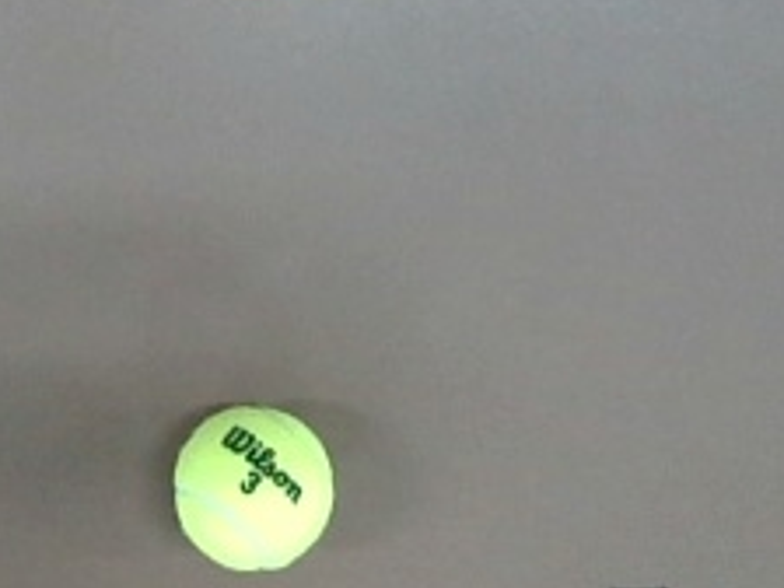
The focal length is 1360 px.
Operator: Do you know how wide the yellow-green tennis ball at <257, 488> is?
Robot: Around 63 millimeters.
